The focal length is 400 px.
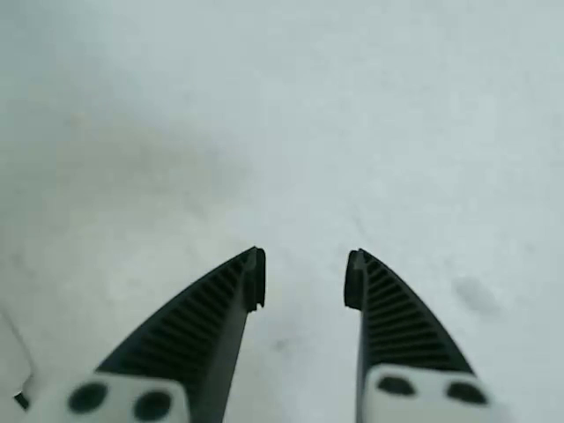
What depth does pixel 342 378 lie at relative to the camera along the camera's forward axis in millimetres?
235

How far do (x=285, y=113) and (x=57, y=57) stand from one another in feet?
0.331

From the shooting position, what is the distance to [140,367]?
83 mm

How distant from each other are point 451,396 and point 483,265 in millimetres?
153

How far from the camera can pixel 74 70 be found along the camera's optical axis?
173 millimetres

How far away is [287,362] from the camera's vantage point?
0.232 metres

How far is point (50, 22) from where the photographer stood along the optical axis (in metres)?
0.166

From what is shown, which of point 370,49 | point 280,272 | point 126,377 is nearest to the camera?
point 126,377

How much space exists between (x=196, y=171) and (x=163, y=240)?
1.64 inches

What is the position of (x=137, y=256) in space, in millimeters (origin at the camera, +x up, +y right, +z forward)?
(-23, -80, 208)

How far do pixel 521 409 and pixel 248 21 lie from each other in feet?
0.869

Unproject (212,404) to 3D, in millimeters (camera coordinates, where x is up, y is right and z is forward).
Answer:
(-42, -17, 88)

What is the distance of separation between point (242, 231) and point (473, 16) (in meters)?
0.138

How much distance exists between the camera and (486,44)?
0.165m

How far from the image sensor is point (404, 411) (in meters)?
0.070

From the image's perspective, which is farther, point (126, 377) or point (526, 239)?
point (526, 239)

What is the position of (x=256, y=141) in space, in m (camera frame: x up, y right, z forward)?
(0.033, -0.015, 0.184)

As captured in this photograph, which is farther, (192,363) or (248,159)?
(248,159)

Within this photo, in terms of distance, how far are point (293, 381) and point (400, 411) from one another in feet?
0.590

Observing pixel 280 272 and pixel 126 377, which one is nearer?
pixel 126 377

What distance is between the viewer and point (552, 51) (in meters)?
0.165

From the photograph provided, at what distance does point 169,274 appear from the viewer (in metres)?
0.211

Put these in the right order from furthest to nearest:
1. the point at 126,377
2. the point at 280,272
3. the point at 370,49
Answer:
the point at 280,272 → the point at 370,49 → the point at 126,377
